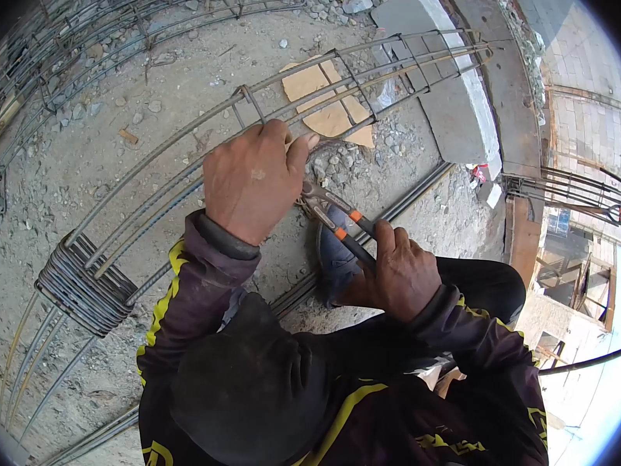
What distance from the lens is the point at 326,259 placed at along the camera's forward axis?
1.778 feet

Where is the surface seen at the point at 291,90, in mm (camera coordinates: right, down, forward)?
(-40, -326, 477)

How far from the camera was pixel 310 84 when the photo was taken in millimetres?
498

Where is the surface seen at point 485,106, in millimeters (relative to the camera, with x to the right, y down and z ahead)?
(574, -415, 540)

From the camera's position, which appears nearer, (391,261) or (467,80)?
(391,261)

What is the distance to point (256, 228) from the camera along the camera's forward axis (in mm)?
196

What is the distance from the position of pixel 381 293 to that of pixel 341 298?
328mm

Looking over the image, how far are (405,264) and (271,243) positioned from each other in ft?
1.146

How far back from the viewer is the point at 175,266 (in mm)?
198

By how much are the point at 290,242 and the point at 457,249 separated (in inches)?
32.93

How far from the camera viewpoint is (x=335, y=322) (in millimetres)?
686

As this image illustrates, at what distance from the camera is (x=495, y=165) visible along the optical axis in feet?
2.927

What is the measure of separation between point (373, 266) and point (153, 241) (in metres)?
0.426

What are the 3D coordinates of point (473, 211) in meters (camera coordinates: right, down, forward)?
(0.816, -0.113, 0.990)

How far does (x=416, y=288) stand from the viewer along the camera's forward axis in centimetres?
25.0

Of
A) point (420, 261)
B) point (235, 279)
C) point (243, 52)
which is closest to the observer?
point (235, 279)

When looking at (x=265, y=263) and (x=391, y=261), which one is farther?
(x=265, y=263)

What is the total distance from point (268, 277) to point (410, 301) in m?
0.375

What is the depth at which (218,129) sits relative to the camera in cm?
43.6

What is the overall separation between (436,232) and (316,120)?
0.634 meters

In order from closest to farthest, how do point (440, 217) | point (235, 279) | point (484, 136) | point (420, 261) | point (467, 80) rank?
1. point (235, 279)
2. point (420, 261)
3. point (467, 80)
4. point (484, 136)
5. point (440, 217)

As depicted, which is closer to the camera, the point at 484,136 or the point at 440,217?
the point at 484,136

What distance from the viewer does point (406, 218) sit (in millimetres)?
738
